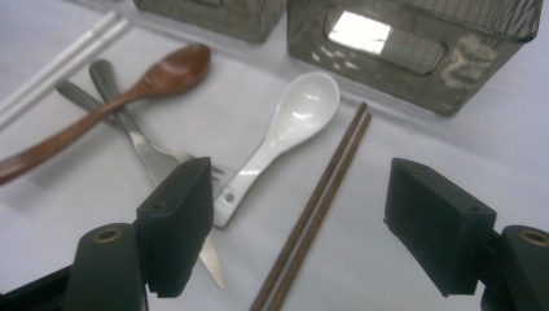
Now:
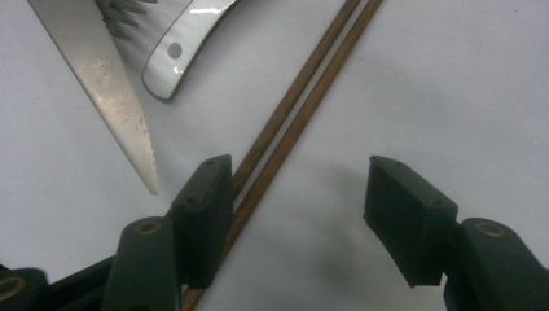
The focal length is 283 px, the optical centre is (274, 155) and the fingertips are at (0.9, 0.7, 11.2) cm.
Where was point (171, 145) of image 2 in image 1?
[224, 258]
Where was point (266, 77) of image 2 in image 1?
[284, 210]
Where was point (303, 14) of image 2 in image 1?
[305, 171]
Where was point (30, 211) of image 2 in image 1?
out of view
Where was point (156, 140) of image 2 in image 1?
[218, 253]
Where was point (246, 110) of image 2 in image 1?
[273, 232]
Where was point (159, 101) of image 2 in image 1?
[217, 229]
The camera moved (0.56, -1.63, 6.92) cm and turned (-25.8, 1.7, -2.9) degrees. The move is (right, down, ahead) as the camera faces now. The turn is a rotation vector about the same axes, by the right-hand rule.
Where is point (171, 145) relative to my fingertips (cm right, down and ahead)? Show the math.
Same point in image 1: (224, 258)
Lens distortion: small
With the camera's turn undone = (224, 258) rotated by (25.8, -1.7, 2.9) degrees = (216, 124)
Shift in x = 216 - 171 = 45 px
Pixels from centre = 216 - 274 = -58 px
Depth = (focal length * move right - pixels from centre * move ahead) / shift = (283 * 0.56 - (-58) * 6.92) / 45 = (158.48 - (-401.36)) / 45 = 559.84 / 45 = 12.4 cm
Right of the camera = (x - centre x) * depth / focal length = (171 - 274) * 12.4 / 283 = -4.5 cm
Down from the camera = (y - centre y) * depth / focal length = (145 - 155) * 12.4 / 283 = -0.4 cm
From the fingertips = (right, down, depth) - fingertips = (-4.5, -0.4, 12.4) - (0.9, 0.7, 11.2) = (-5.4, -1.1, 1.2) cm
Between the fingers? no
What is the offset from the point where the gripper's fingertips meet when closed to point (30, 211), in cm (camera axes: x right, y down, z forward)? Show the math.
Same point in image 1: out of view, so can't triangulate
Estimated depth ≈ 12.0 cm
Right of the camera ≈ -10.5 cm
Down from the camera ≈ 2.4 cm
From the fingertips = (right, down, depth) - fingertips = (-10.5, 2.4, 12.0) - (0.9, 0.7, 11.2) = (-11.4, 1.7, 0.8) cm
Between the fingers? no
